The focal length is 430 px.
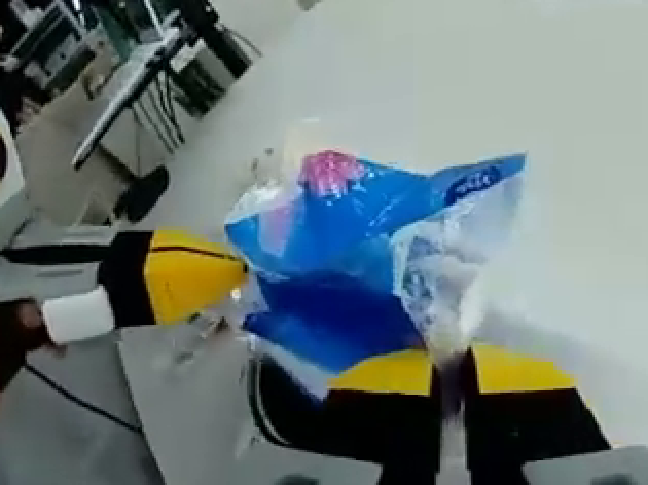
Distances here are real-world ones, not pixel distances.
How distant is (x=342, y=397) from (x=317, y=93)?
1.499 feet

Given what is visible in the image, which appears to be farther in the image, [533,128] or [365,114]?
[365,114]

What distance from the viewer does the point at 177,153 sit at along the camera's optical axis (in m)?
0.716

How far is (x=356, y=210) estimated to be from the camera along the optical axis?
0.583ft

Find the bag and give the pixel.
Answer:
[358,237]

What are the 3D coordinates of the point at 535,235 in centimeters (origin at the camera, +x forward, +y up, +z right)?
(22.3, 0.1, 11.7)

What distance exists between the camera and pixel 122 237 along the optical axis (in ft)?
0.648

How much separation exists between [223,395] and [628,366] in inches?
10.87

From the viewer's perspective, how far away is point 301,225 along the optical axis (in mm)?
191

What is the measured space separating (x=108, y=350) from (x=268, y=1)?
6.529 ft

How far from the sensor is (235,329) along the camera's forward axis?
0.352m

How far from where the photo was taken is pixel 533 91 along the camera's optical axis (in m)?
0.278

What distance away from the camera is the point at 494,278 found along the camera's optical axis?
22.7 cm

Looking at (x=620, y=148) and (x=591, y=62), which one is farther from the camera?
(x=591, y=62)

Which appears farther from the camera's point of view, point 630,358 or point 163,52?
point 163,52

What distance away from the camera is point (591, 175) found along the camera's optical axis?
214 millimetres

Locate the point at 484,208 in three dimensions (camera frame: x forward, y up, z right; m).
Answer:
(0.128, 0.010, 0.049)

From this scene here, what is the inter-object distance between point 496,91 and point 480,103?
17 mm
